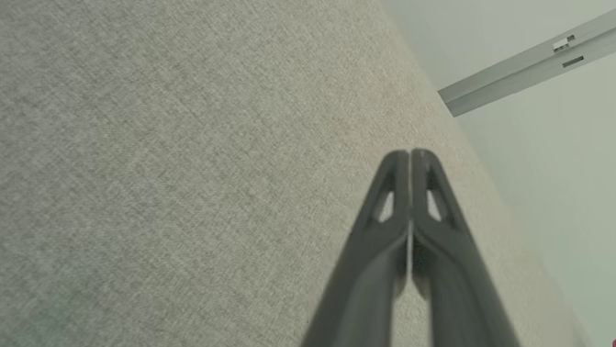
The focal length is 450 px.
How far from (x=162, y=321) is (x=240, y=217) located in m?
0.049

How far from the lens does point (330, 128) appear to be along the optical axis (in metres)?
0.257

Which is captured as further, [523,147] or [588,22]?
[523,147]

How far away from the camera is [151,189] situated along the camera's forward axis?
0.172 metres

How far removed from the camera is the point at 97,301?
15.0 centimetres

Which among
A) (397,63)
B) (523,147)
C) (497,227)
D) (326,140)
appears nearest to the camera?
(326,140)

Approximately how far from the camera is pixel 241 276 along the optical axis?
18.8 centimetres

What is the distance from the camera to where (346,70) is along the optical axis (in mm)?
293

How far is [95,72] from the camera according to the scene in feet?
0.552

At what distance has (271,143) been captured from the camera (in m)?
0.220

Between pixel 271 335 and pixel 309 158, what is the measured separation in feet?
0.287

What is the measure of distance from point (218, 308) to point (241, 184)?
0.050 m

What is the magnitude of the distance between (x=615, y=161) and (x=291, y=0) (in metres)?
0.732

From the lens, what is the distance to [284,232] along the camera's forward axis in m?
0.209

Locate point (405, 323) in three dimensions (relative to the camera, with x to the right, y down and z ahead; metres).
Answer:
(0.054, 0.084, 0.249)

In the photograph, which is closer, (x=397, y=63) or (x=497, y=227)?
(x=397, y=63)

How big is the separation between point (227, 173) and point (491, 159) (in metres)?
0.719

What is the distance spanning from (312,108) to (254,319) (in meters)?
0.115

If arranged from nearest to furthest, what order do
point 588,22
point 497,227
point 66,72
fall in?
point 66,72
point 497,227
point 588,22

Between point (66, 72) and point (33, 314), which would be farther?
point (66, 72)

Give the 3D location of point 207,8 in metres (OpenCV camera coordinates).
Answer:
(-0.046, -0.077, 0.216)

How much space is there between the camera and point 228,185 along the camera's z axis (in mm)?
195

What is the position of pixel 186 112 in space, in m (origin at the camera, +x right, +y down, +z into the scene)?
(-0.048, -0.025, 0.191)
